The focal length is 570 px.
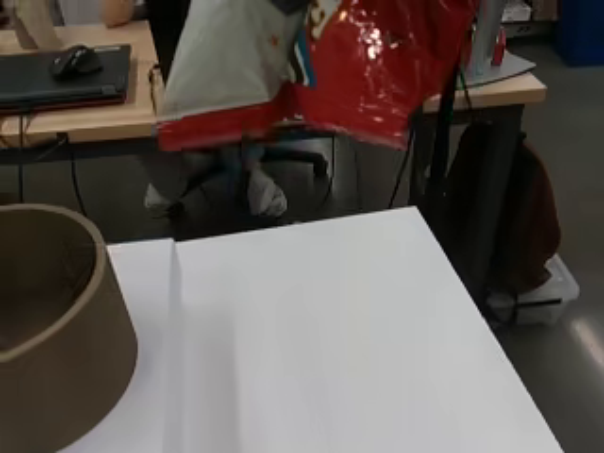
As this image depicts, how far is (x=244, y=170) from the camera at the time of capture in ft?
6.12
